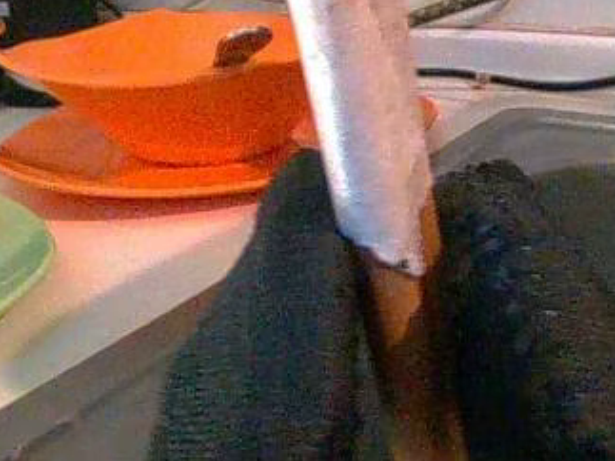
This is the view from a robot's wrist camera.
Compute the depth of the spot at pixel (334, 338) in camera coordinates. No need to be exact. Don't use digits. Sixty-six millimetres.
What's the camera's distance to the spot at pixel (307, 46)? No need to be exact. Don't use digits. Seventy-five millimetres.
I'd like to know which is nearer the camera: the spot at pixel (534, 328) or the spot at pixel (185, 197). The spot at pixel (534, 328).
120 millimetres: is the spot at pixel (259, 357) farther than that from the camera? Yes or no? No.
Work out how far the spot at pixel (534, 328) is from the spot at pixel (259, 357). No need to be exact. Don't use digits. Twenty-three millimetres.
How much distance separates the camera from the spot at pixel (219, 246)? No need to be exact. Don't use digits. Three hundred three millimetres.
